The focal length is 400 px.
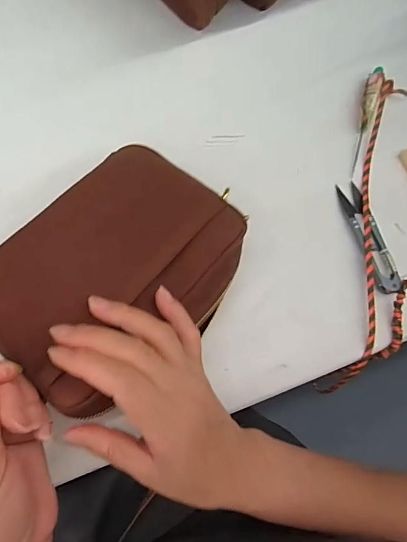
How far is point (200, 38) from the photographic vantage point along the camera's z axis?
0.421m

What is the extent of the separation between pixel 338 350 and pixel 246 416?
0.810ft

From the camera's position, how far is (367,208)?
0.372 m

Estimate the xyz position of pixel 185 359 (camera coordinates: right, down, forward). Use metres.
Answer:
(-0.014, 0.054, 0.237)

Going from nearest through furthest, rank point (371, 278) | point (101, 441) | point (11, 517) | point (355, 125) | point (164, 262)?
point (11, 517) < point (101, 441) < point (164, 262) < point (371, 278) < point (355, 125)

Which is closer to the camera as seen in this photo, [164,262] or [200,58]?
[164,262]

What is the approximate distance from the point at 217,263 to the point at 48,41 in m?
0.328

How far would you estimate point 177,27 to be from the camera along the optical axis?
0.420 m

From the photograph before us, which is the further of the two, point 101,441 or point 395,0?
point 395,0

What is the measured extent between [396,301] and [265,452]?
0.537ft

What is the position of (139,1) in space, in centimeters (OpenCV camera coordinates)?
(-7.3, -27.9, 42.6)

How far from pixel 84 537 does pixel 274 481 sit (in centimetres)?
25.2

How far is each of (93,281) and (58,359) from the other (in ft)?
0.189

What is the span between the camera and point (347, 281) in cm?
35.2

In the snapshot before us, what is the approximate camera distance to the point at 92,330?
0.223 metres

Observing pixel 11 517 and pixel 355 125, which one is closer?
pixel 11 517

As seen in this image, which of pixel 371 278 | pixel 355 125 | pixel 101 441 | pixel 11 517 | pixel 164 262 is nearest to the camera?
pixel 11 517

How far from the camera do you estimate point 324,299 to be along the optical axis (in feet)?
1.151

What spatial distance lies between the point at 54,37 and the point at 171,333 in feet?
1.201

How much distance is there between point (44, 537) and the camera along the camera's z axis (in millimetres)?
202

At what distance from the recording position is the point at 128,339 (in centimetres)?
22.2

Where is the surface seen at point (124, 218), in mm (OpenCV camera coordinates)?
(-58, -35, 275)

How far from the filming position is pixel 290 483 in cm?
26.8
